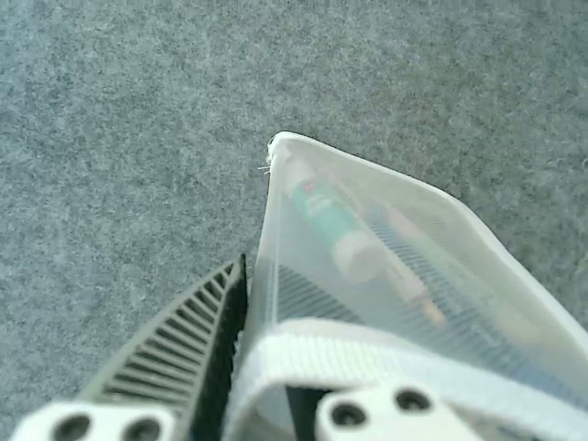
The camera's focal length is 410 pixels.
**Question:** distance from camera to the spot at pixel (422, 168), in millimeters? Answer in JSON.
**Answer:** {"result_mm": 266}

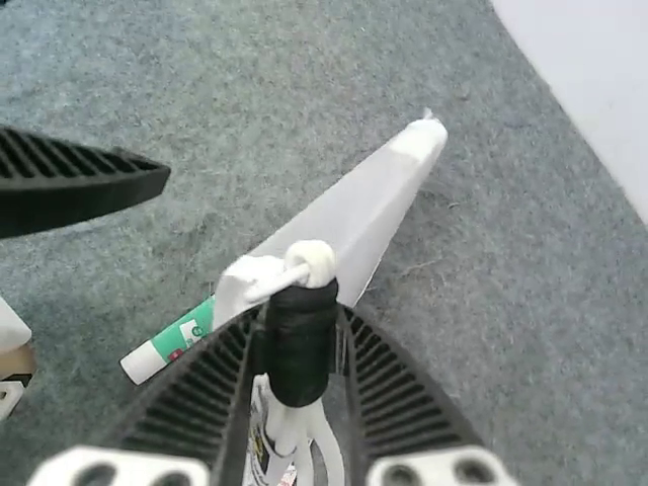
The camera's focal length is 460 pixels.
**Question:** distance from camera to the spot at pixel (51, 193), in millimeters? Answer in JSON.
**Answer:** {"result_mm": 98}

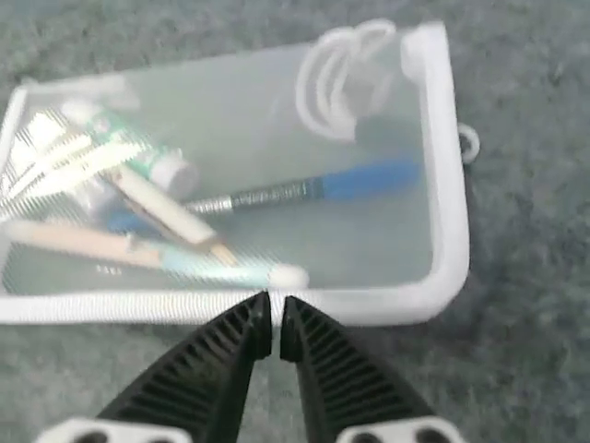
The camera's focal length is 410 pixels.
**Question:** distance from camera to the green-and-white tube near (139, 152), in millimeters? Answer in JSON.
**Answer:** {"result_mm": 212}

